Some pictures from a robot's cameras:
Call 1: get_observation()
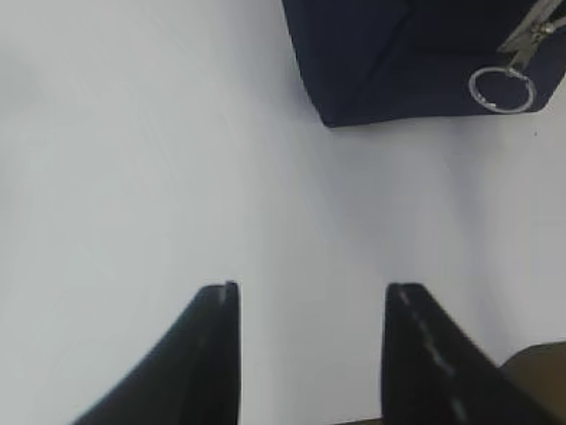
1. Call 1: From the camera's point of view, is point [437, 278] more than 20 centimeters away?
Yes
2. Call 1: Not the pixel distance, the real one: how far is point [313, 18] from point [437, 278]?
15.3 centimeters
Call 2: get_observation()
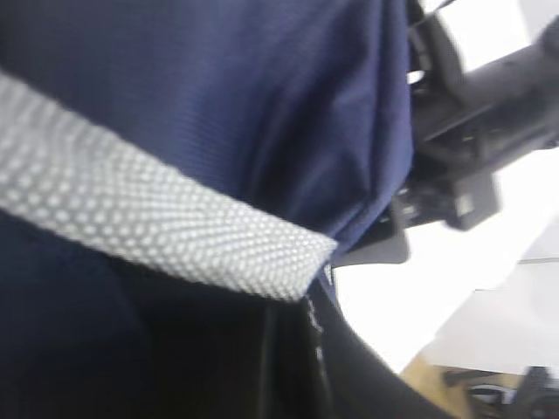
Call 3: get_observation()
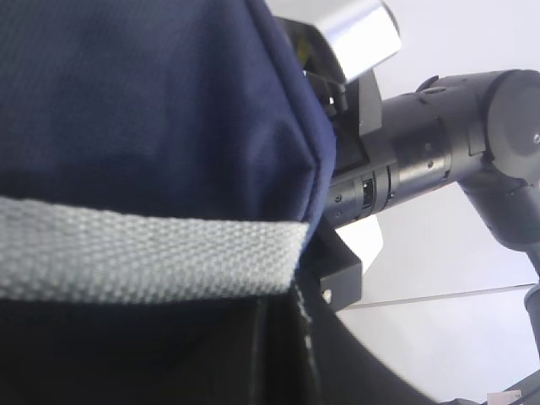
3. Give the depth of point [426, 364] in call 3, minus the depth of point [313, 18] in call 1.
70.9 centimeters
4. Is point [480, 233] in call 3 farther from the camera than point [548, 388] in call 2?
Yes
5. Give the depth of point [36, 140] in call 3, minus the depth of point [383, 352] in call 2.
-29.6 centimeters
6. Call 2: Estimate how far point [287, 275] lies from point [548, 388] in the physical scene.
64.1 centimeters
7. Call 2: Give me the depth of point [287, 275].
10.1 centimeters
